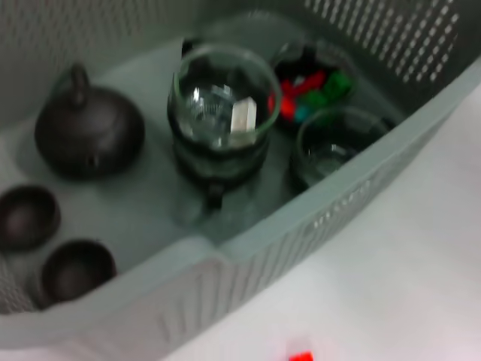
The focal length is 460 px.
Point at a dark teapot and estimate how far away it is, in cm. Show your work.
Position in the image: (89, 129)
Opposite edges: (47, 103), (130, 163)
Size in the image = sqrt((130 - 47)^2 + (163 - 103)^2) = 102 px
Actual size ≈ 7.3 cm
Depth = focal length * actual size / size in the image = 460 * 7.3 / 102 = 32.9 cm
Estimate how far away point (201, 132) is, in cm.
29.9
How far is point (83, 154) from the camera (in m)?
0.33
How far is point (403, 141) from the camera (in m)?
0.22
